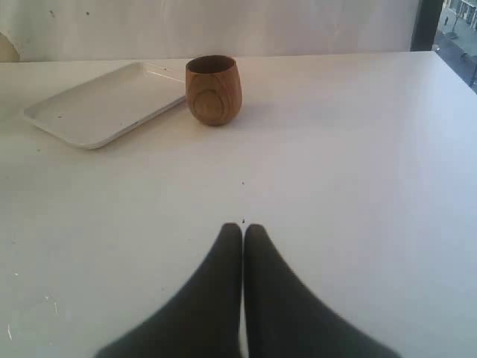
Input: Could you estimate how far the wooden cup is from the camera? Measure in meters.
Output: about 0.432m
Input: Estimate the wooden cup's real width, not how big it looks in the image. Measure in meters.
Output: about 0.069m
